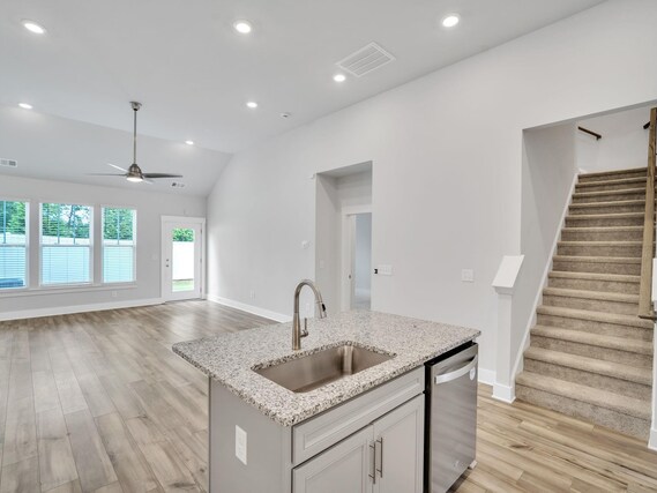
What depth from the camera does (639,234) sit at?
12.7 feet

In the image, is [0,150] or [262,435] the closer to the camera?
[262,435]

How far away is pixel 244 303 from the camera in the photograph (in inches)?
286

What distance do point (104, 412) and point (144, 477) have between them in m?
1.13

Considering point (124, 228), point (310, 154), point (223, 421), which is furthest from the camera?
point (124, 228)

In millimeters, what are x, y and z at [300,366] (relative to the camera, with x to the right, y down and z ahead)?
(-144, 627, 1742)

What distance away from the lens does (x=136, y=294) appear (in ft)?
25.9

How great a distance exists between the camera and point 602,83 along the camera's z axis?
2774mm

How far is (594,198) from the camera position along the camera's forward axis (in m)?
4.70

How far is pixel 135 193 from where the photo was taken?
25.6 feet

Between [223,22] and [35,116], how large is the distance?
4.51 m

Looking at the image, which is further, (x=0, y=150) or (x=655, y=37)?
(x=0, y=150)

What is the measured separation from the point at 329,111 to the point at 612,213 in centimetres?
414

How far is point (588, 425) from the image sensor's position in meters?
2.70

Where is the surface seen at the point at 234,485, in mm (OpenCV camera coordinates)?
(-406, 1040, 1453)

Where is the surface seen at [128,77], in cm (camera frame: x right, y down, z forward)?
(-244, -206, 409)

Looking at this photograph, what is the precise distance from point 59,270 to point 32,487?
20.7 feet

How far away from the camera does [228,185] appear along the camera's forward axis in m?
7.82

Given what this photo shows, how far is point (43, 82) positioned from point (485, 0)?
16.8ft

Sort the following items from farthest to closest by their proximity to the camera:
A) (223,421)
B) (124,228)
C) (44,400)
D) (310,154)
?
1. (124,228)
2. (310,154)
3. (44,400)
4. (223,421)

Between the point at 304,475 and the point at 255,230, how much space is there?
597 cm

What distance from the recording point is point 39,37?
3.29 meters

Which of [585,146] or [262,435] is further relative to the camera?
[585,146]
